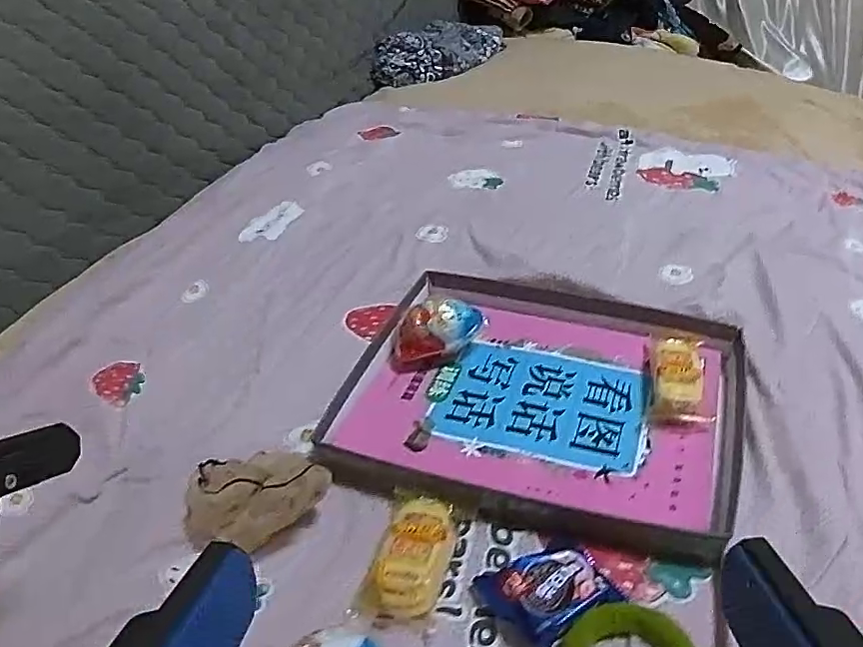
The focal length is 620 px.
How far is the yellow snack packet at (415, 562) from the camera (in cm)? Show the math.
Actual size ≈ 4.6 cm
Endpoints: (377, 549), (446, 573)
Size in the image = √((446 - 377)² + (573 - 549)²) = 73 px
Distance = focal length × actual size / size in the image = 620 × 4.6 / 73 = 39.1 cm
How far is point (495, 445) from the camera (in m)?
0.460
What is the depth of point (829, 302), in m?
0.576
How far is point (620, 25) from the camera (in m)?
1.646
